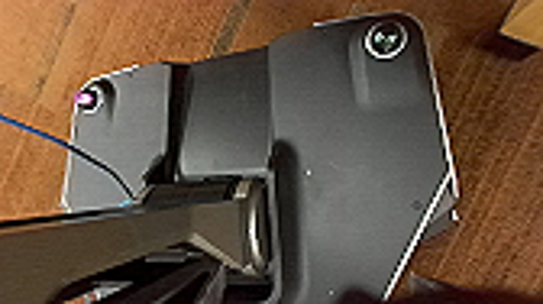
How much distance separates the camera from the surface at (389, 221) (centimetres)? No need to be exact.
Roughly 37cm
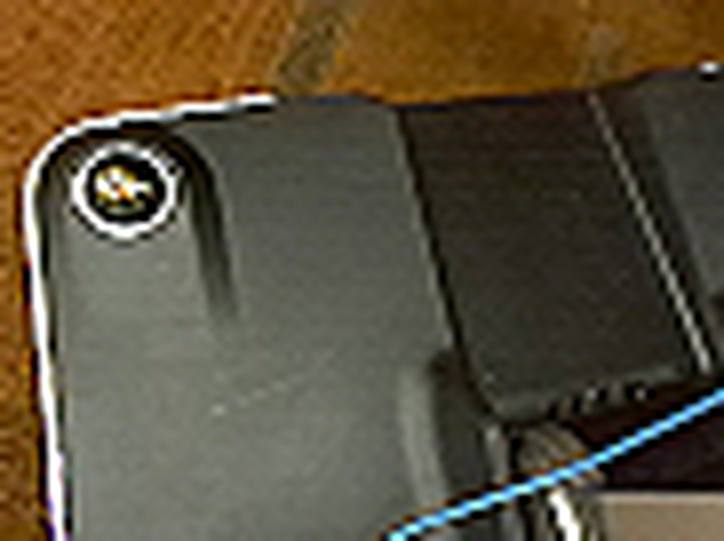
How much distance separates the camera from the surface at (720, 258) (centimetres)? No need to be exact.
Roughly 49cm
